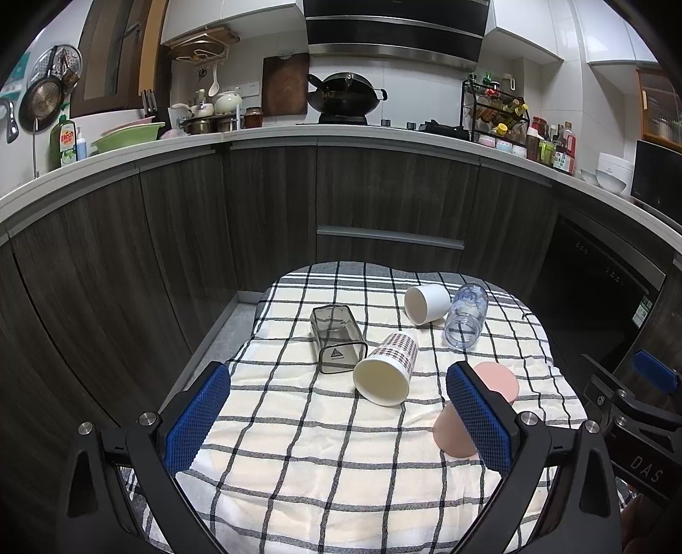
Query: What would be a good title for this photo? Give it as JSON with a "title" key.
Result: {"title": "A Gripper Reaches Into the Kitchen"}
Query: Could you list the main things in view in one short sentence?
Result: There are several cups on a checked cloth, dark cabinets, a counter with cookware and bottles, and a black gripper with blue pads.
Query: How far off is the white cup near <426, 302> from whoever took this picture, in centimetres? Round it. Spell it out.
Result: forty-one centimetres
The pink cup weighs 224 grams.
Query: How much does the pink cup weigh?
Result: The pink cup weighs 224 grams.
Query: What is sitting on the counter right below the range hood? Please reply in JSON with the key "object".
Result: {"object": "black wok with a lid"}
